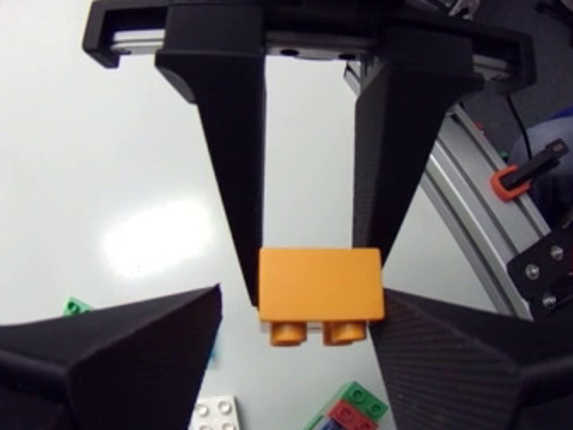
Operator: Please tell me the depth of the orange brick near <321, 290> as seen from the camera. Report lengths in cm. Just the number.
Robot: 9.5
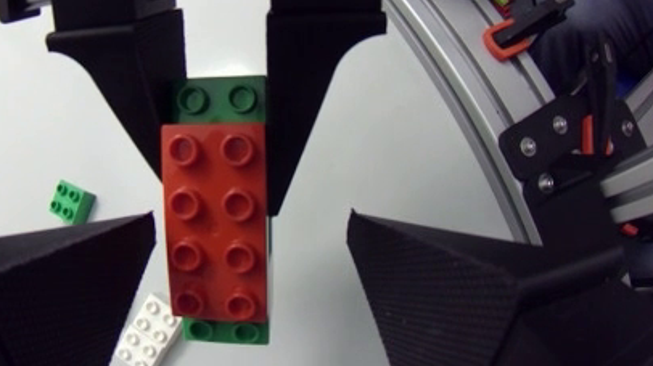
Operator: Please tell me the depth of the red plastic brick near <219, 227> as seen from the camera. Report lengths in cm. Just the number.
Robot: 10.2
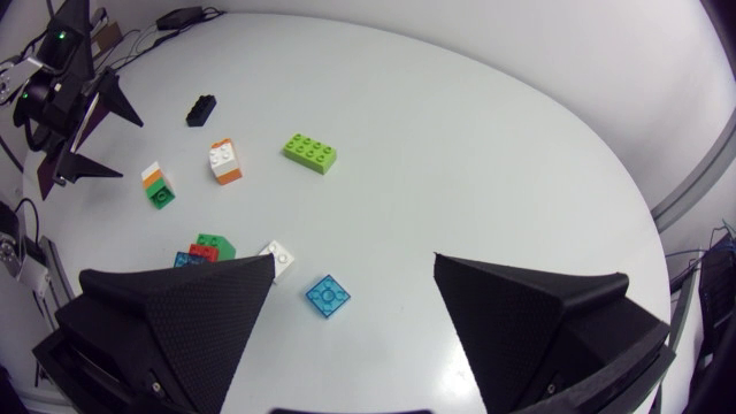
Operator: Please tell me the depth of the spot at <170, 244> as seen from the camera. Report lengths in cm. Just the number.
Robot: 26.3
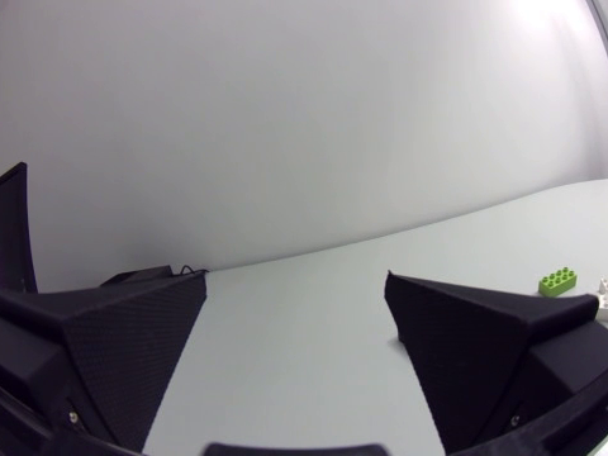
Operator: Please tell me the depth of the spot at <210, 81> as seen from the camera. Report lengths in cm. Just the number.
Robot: 70.3
